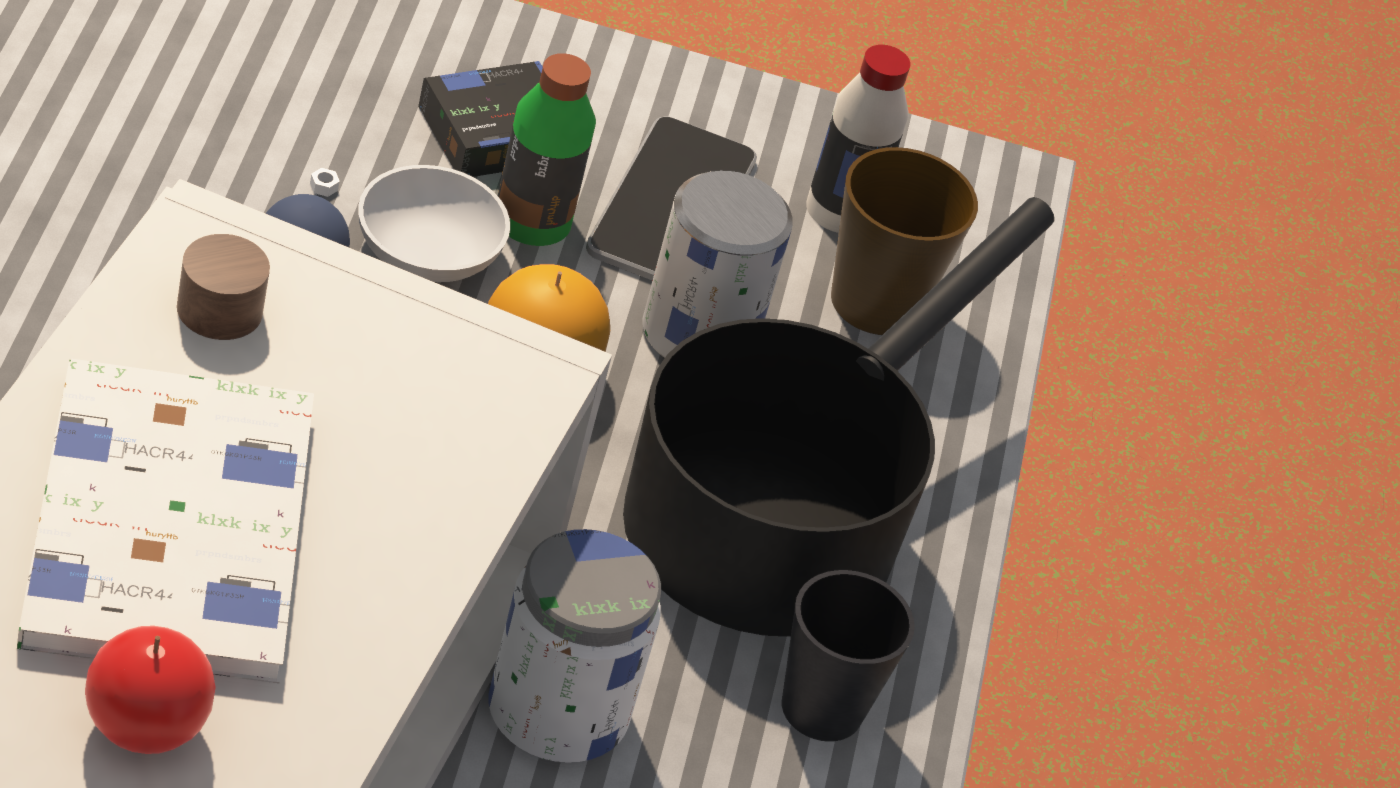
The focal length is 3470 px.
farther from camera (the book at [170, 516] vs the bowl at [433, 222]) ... The bowl.
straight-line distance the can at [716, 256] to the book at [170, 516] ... 0.47 m.
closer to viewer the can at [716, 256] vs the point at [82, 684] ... The point at [82, 684].
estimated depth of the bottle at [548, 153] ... 2.16 m.
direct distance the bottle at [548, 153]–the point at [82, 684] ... 0.60 m.
